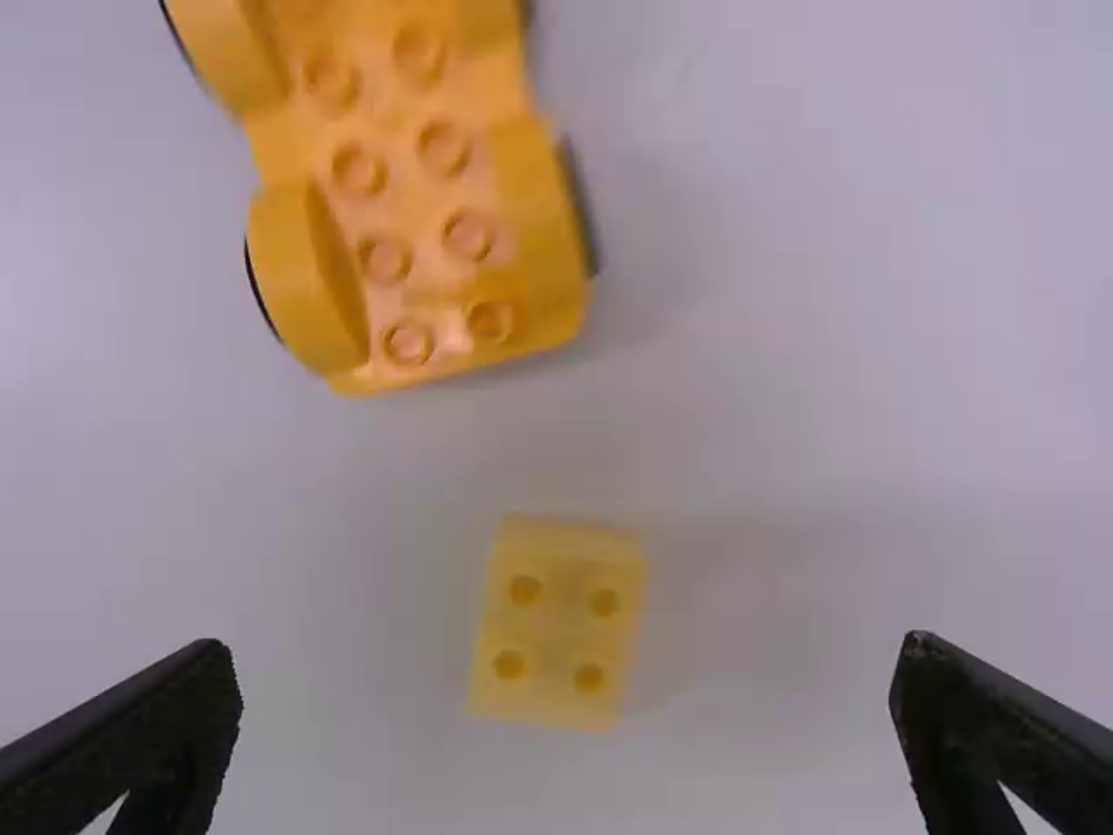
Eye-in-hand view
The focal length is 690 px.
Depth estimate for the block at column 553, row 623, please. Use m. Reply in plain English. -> Measured from the camera, the block at column 553, row 623 is 0.144 m away.
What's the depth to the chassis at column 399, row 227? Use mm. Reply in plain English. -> The estimated depth of the chassis at column 399, row 227 from the camera is 124 mm.
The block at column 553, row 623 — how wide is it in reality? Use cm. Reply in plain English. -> The physical width of the block at column 553, row 623 comes out to 3.3 cm.
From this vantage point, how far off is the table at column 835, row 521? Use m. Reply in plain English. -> Relative to the camera, the table at column 835, row 521 sits at a depth of 0.160 m.
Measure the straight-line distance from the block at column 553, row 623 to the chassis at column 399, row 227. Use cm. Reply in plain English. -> The straight-line distance between the block at column 553, row 623 and the chassis at column 399, row 227 is 8.5 cm.
